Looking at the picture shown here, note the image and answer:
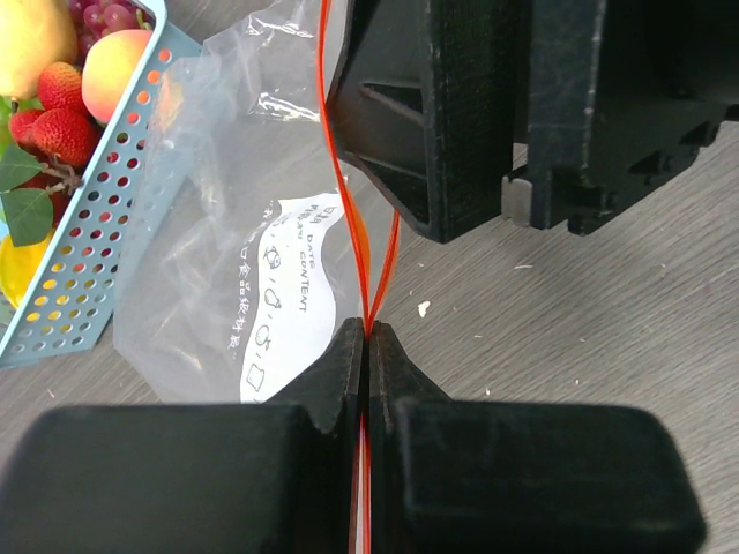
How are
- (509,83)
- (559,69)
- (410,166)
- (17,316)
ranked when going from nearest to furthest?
(559,69) → (509,83) → (410,166) → (17,316)

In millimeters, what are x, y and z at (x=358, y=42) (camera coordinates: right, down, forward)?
(-3, -59, 112)

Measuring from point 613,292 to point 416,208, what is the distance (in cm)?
18.5

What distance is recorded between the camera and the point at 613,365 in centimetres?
24.3

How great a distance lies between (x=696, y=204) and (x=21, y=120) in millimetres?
439

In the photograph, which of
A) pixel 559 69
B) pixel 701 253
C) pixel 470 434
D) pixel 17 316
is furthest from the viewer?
pixel 17 316

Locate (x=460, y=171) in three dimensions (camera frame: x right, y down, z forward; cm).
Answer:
(1.7, -2.1, 8.8)

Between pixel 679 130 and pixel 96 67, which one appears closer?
pixel 679 130

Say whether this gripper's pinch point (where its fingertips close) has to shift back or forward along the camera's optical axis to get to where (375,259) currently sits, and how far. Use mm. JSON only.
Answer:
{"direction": "forward", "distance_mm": 144}

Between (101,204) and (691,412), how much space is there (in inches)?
14.87

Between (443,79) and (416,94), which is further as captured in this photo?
(416,94)

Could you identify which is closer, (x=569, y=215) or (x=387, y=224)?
(x=569, y=215)

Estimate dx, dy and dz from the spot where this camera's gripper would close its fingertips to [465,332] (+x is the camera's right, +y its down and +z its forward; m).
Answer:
(0.060, 0.016, 0.125)

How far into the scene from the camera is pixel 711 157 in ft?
0.749

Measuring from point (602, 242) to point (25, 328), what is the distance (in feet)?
1.266

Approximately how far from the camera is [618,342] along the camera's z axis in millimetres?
242

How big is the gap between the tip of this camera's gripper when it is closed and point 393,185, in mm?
52

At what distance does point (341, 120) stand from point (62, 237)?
257 millimetres

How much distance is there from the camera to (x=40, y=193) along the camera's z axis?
296mm

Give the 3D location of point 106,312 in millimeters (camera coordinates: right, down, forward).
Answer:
(-222, 28, 379)

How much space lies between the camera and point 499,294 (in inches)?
10.52

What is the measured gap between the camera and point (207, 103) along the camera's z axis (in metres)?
0.293

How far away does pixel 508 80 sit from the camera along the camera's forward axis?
84mm

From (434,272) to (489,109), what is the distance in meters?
0.201

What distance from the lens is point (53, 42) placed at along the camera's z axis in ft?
1.079

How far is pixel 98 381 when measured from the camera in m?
0.395

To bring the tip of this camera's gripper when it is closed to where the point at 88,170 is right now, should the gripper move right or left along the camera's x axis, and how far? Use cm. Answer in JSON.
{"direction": "left", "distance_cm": 17.7}
